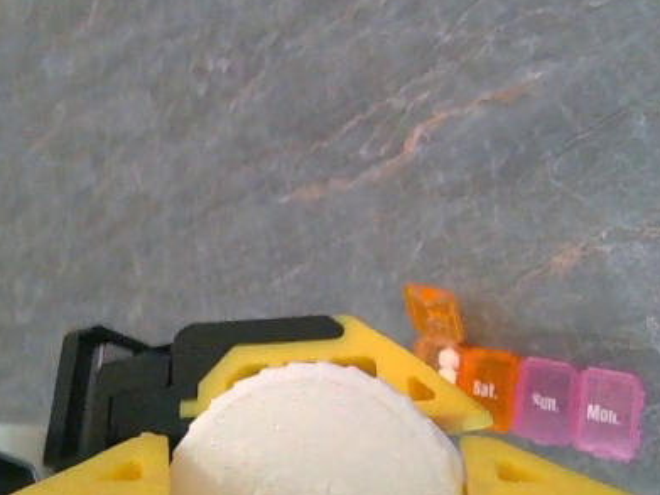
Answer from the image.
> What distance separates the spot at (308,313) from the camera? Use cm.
Roughly 42.1 cm.
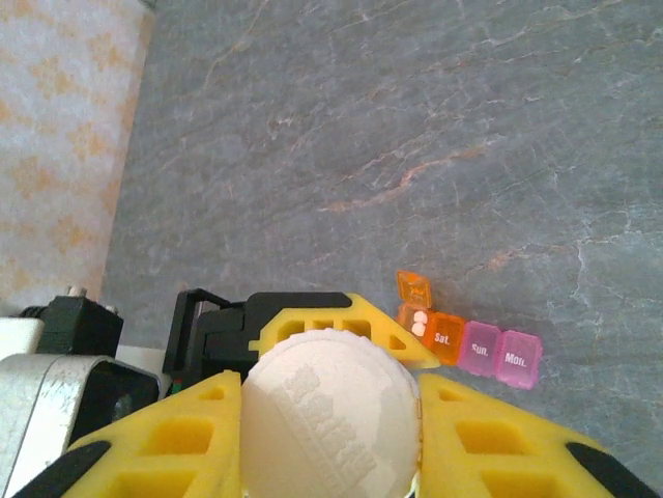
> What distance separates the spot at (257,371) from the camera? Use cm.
Roughly 8.7 cm.
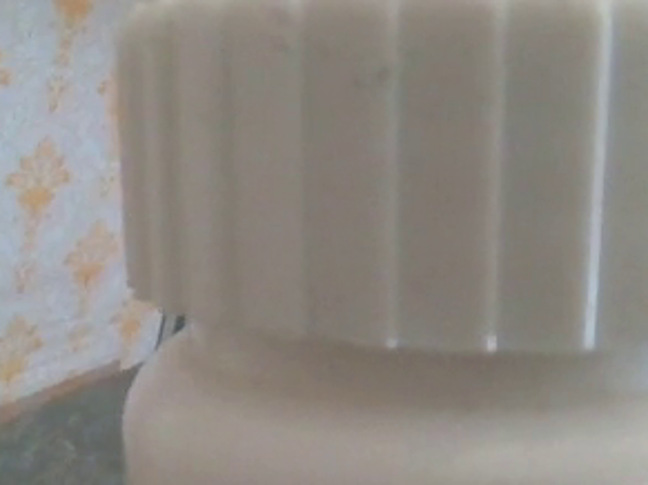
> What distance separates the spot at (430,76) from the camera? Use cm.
Roughly 5.0 cm.
